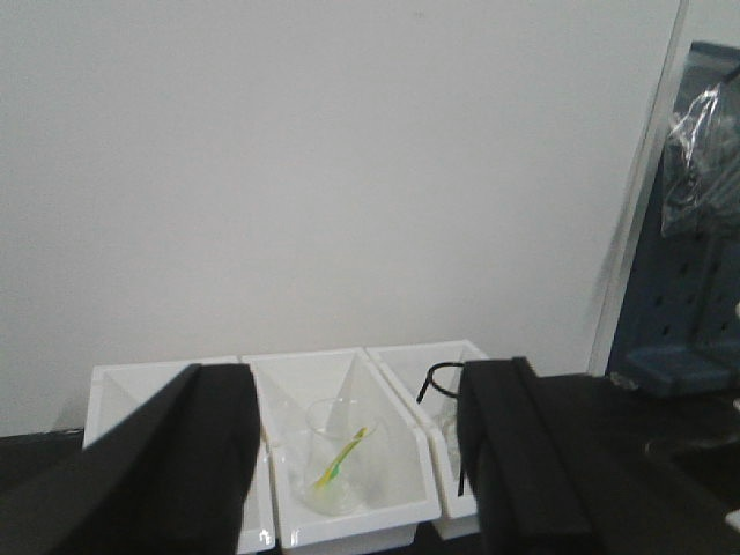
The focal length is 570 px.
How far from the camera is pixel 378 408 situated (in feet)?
2.112

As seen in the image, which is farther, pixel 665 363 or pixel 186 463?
pixel 665 363

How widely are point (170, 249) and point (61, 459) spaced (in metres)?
0.265

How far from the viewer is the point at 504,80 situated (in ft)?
2.396

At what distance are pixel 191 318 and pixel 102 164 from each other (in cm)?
20.9

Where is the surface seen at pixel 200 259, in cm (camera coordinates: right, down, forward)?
(-17.9, 0.4, 68.5)

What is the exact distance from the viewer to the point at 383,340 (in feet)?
2.637

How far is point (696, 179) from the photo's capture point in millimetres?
788

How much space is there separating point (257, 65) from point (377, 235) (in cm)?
25.8

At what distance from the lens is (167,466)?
0.089 metres

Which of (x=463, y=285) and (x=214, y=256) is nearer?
(x=214, y=256)

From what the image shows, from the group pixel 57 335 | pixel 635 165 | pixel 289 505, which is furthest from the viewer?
pixel 635 165

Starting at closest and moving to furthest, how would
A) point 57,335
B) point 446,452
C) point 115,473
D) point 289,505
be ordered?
point 115,473, point 289,505, point 446,452, point 57,335

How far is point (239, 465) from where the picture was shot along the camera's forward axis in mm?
101

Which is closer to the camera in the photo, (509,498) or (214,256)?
(509,498)

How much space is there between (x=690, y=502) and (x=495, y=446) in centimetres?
74.1

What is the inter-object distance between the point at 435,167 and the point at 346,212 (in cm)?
13.2

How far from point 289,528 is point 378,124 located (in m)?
0.454

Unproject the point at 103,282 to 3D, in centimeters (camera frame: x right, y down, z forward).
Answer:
(-28.2, 3.1, 65.8)

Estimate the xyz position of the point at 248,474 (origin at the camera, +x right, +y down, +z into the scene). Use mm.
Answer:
(-19, 42, 109)

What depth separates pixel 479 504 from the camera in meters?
0.105

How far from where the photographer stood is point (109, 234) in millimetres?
643

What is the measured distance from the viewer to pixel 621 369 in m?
0.935
